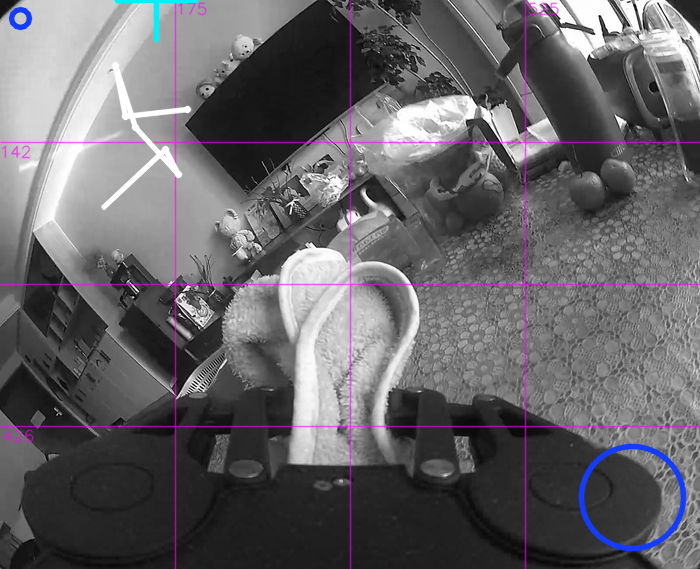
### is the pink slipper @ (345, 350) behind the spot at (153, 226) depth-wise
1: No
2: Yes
1

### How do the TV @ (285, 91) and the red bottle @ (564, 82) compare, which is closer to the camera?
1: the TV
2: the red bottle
2

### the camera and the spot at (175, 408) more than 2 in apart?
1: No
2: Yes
2

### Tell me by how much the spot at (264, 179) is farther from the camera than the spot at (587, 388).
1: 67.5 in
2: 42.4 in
1

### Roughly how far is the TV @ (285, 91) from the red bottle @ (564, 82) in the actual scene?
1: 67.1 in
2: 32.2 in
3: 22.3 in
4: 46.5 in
1

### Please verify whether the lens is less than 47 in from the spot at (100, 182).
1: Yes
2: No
2

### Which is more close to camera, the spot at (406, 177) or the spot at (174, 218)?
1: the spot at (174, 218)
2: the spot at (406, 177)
2

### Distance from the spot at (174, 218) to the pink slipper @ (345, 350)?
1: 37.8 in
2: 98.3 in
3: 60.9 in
2

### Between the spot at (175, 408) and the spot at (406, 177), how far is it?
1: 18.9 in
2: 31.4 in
1

